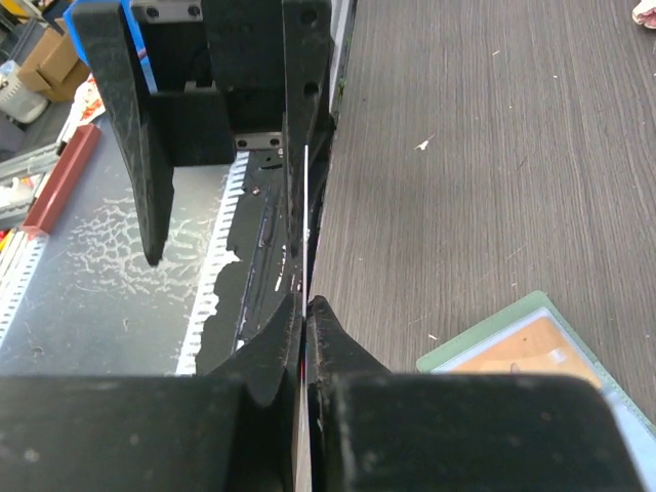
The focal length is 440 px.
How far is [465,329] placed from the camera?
33.5 centimetres

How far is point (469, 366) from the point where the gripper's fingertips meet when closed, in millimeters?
204

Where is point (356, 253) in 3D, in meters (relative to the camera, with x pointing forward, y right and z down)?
(0.410, 0.026, 0.007)

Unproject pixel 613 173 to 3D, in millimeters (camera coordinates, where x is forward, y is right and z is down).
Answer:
(342, 216, -55)

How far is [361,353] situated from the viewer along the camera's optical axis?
9.3 cm

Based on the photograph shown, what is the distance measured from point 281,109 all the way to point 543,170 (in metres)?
0.232

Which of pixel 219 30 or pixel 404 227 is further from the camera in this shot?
pixel 404 227

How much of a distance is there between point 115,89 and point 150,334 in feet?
1.081

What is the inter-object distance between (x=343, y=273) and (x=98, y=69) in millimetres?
261

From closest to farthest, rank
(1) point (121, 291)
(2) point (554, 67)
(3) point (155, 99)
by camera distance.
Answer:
(3) point (155, 99), (2) point (554, 67), (1) point (121, 291)

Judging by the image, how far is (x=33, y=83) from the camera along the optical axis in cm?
302.9

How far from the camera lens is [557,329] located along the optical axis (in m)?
0.298

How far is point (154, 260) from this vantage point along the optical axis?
0.217 metres

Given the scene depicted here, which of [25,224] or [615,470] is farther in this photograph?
[25,224]

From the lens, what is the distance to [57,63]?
3.007 m

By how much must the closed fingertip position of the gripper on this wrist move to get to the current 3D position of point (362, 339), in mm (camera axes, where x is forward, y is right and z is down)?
(218, 37, 58)

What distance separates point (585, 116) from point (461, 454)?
16.47 inches

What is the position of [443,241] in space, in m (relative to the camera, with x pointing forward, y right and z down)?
(0.377, 0.097, -0.004)

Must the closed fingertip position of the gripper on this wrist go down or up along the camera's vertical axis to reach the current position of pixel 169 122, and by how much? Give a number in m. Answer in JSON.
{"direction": "up", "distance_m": 0.089}

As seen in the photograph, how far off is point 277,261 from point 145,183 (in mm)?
241

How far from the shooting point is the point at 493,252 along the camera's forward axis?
1.160ft

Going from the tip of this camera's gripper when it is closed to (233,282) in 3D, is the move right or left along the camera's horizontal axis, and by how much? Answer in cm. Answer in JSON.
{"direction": "left", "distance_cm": 8.9}

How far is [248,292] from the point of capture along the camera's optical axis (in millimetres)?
441

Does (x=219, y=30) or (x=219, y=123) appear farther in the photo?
(x=219, y=123)

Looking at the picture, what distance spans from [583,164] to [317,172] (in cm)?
22.6

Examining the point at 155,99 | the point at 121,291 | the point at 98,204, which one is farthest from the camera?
the point at 98,204

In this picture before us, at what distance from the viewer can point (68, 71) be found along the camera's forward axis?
10.098ft
